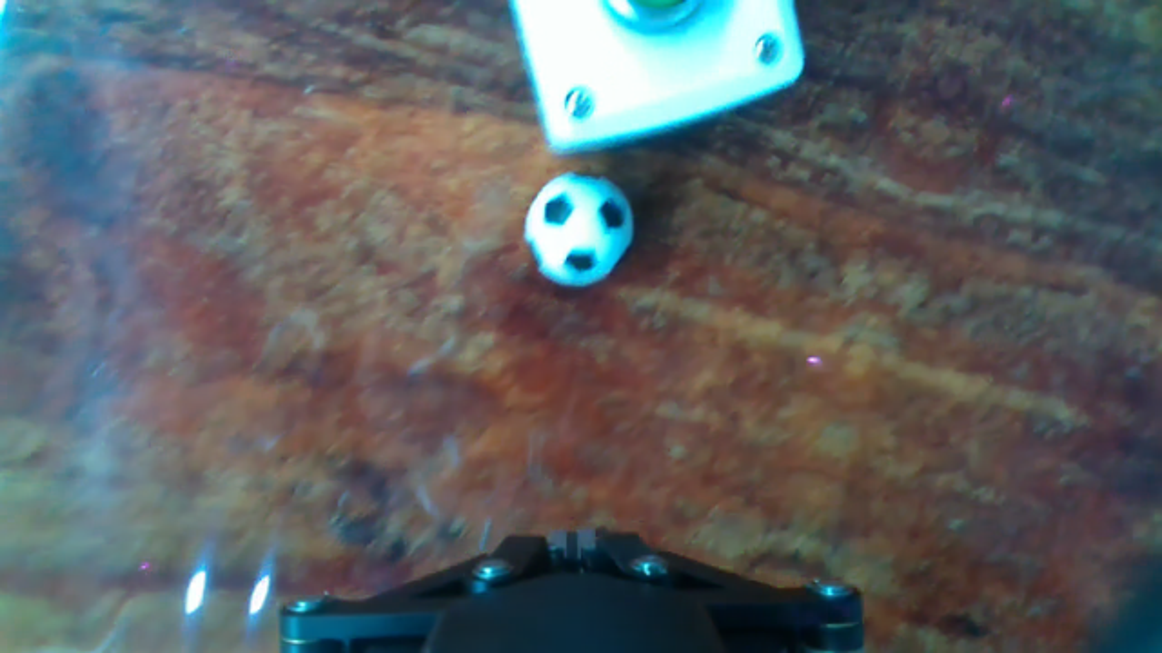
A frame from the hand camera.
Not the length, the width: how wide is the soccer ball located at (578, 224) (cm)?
3.5 cm.

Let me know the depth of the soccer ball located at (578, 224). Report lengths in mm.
259 mm.

